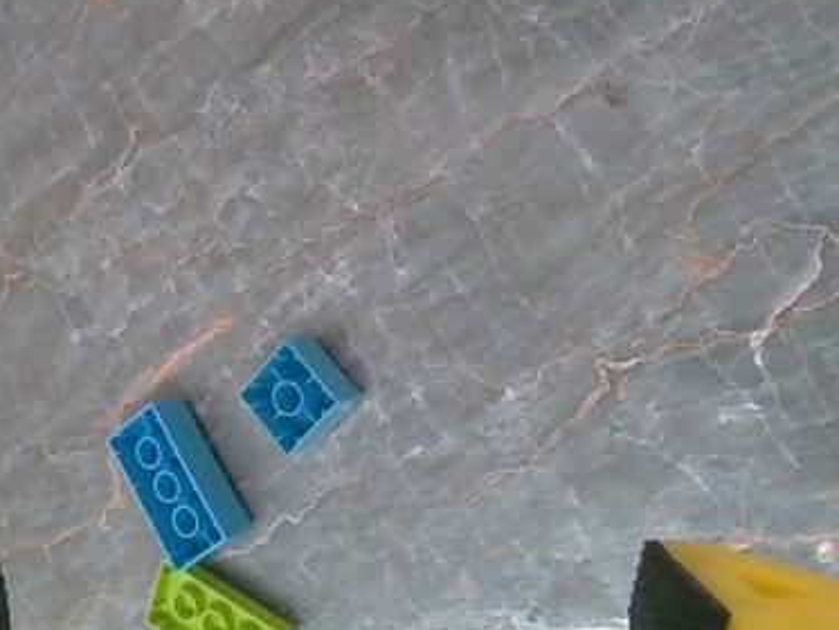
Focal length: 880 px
Want the long blue lego located at (181, 482) farther from the image centre? Push it from which side, right or left?
Answer: Right
Which way should the camera turn, left or right, for the lime green lego located at (221, 628) to still be visible after whatever is at the centre of the current view has left the frame?
Answer: Left
